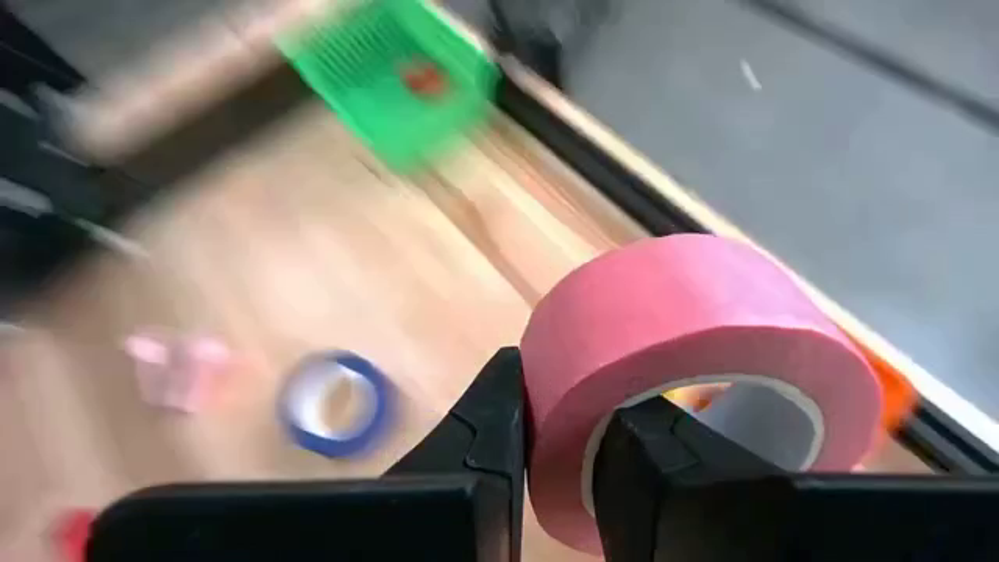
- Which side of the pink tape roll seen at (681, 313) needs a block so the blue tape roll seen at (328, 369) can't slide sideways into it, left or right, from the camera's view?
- Left.
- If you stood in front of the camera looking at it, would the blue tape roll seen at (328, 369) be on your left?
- No.
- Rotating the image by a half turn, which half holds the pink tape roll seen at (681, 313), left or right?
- Left.
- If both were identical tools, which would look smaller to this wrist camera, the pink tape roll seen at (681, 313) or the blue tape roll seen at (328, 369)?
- The blue tape roll.
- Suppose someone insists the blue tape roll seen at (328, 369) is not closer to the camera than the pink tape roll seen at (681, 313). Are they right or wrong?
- Right.
